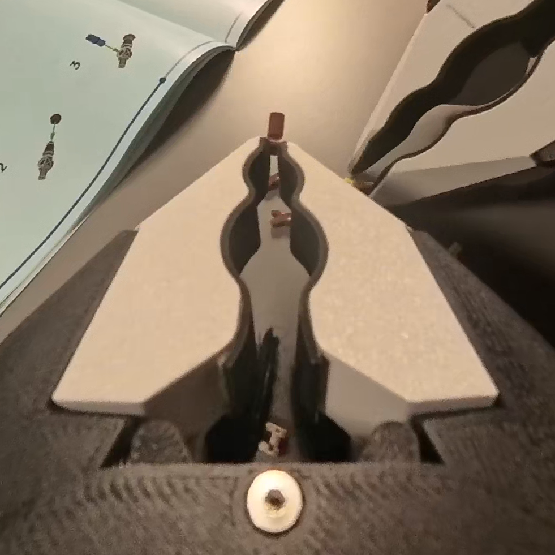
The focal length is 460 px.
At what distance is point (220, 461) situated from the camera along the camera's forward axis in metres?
0.16

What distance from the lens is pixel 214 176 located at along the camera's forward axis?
0.11 m

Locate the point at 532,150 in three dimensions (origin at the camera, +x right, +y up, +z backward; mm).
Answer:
(73, 37, -125)

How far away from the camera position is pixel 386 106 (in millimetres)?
154

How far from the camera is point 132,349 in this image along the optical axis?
0.07 m

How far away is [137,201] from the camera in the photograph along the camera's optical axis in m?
0.19

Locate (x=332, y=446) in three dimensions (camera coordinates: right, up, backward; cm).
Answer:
(1.7, -4.9, -15.4)

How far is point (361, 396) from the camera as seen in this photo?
0.07 metres

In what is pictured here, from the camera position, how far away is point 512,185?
0.574 feet

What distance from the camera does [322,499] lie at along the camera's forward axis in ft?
0.18

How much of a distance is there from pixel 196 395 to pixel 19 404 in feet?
0.08

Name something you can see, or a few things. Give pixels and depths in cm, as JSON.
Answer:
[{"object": "small brown cylindrical brick", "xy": [276, 124], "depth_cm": 14.5}, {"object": "open instruction booklet", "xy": [19, 119], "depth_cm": 20.2}]

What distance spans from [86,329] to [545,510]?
6.7 centimetres
